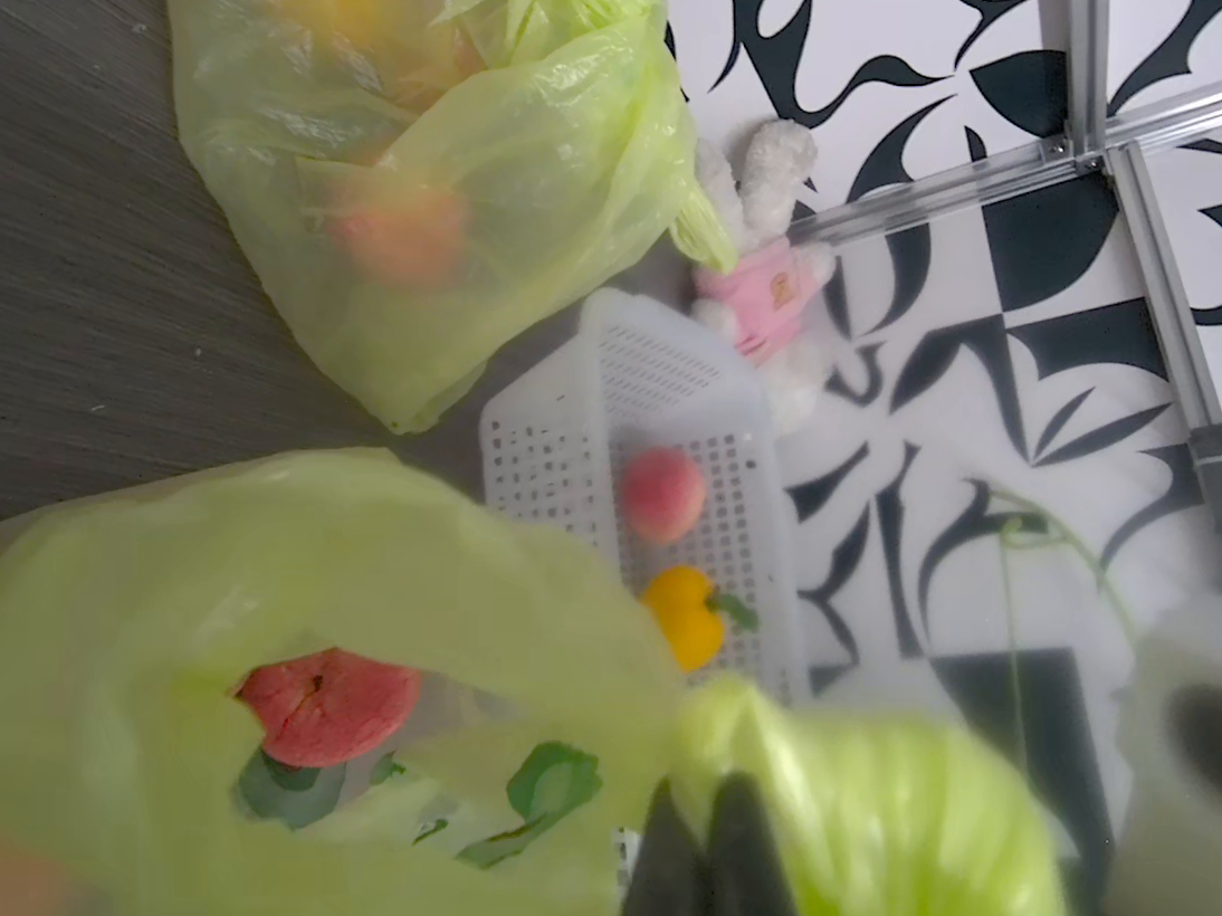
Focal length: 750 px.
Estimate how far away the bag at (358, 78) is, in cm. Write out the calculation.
Actual span ≈ 19.8 cm
Endpoints: (179, 121), (663, 5)
Span in pixels = √((663 − 179)² + (121 − 5)²) = 498 px
Depth = focal length × actual span ÷ span in pixels = 750 × 19.8 ÷ 498 = 29.8 cm
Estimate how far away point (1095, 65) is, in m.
0.690
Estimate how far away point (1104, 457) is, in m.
0.744
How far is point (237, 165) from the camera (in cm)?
30.2
